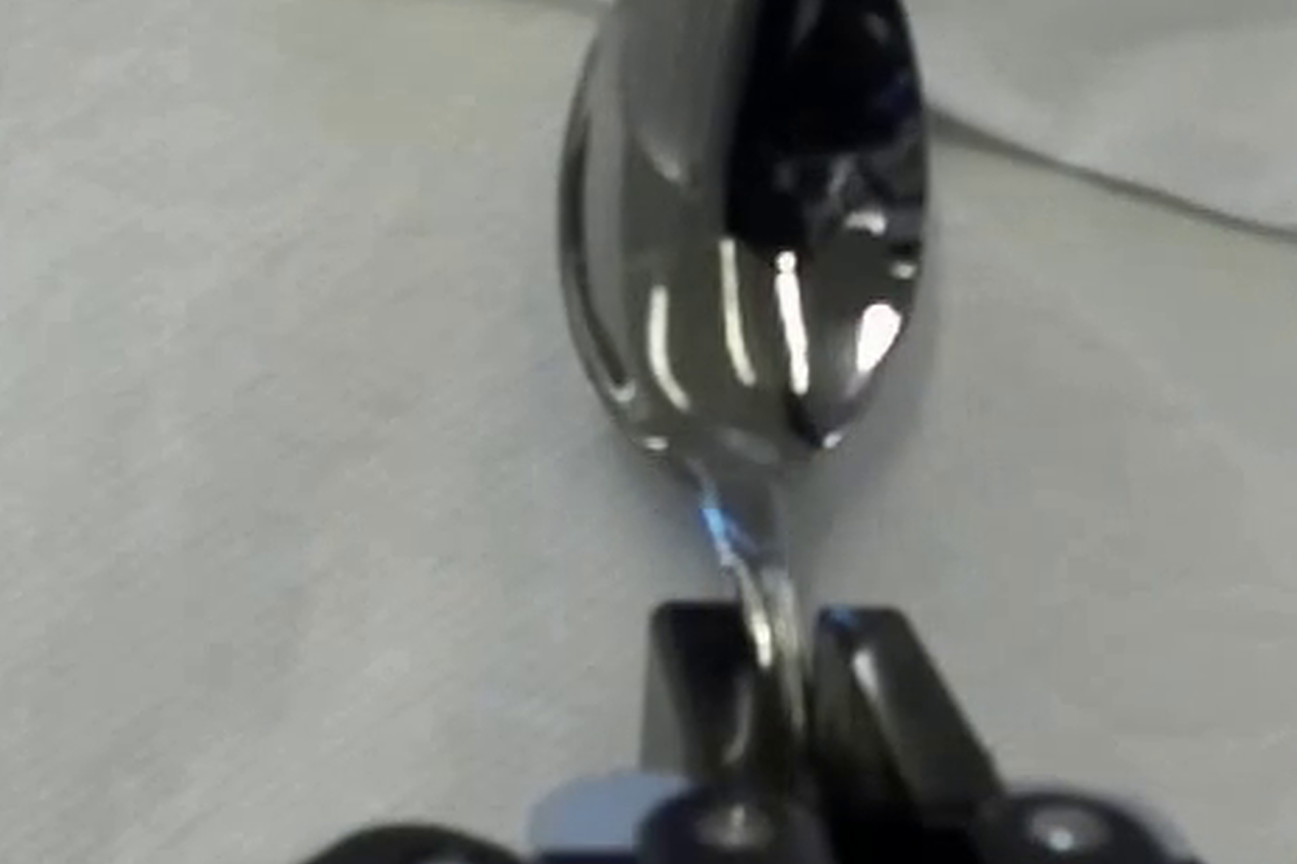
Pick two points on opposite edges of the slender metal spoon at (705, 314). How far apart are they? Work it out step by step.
Physical size ≈ 3.1 cm
Edges: (568, 314), (909, 314)
Size in pixels = 909 − 568 = 341 px
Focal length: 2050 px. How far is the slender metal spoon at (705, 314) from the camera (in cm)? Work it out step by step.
Distance from the camera = focal length × physical size ÷ size in pixels = 2050 × 3.1 ÷ 341 = 18.6 cm
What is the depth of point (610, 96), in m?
0.182
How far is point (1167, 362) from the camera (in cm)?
20.9
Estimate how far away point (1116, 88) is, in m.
0.209
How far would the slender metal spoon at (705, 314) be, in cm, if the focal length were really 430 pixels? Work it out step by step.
Distance from the camera = focal length × physical size ÷ size in pixels = 430 × 3.1 ÷ 341 = 3.9 cm
